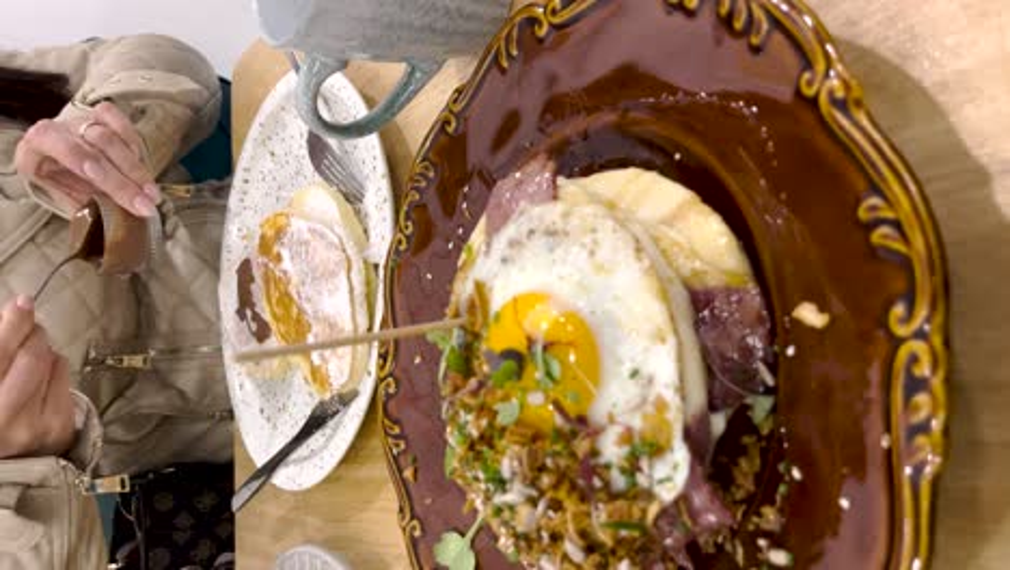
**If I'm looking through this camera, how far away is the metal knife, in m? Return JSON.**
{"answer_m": 0.90}

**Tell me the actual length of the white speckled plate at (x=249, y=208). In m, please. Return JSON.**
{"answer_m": 0.25}

